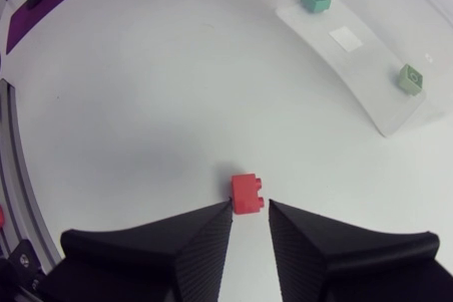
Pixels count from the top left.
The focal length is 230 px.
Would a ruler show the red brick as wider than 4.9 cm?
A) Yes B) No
B
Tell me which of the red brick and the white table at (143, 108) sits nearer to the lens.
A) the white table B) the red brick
B
